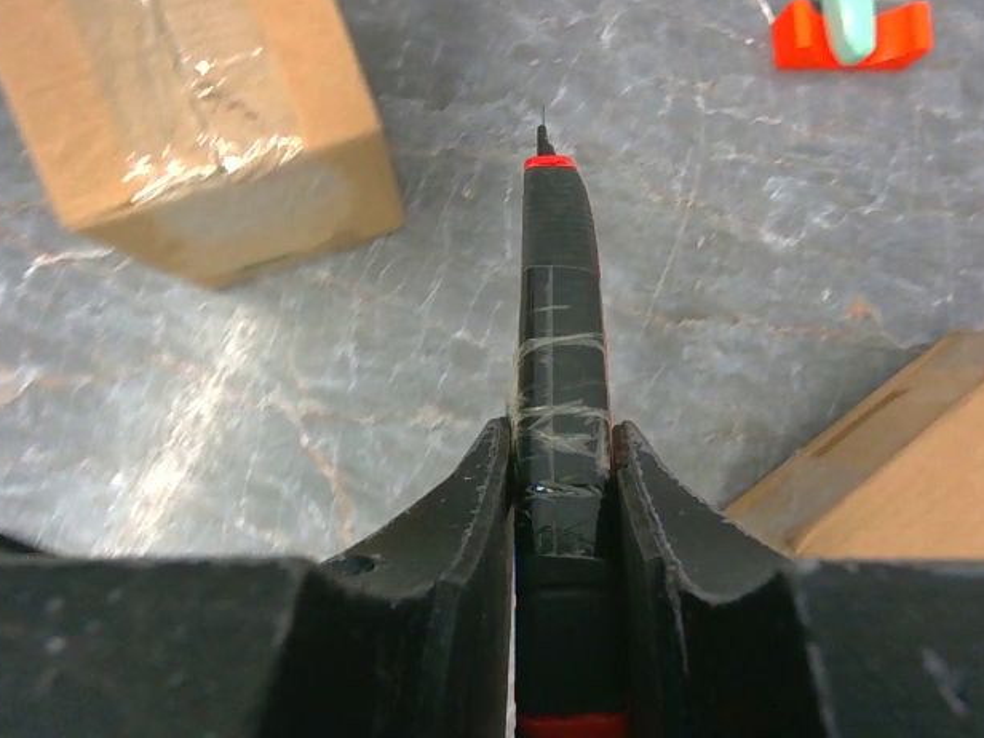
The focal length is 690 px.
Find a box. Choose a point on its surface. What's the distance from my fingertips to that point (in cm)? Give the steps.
Where the fingertips would meet: pixel (565, 434), depth ≈ 15.0 cm
Box: pixel (179, 74), depth ≈ 19.9 cm
Forward = object depth - fingertip depth = 19.9 - 15.0 = 4.9 cm
Right of the fingertips ≈ -11.3 cm
Down from the fingertips ≈ -9.9 cm
Total distance = √(forward² + right² + down²) = √(4.9² + (-11.3)² + (-9.9)²) = 15.8 cm
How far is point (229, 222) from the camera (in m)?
0.233
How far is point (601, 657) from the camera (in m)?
0.103
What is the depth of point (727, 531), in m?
0.088
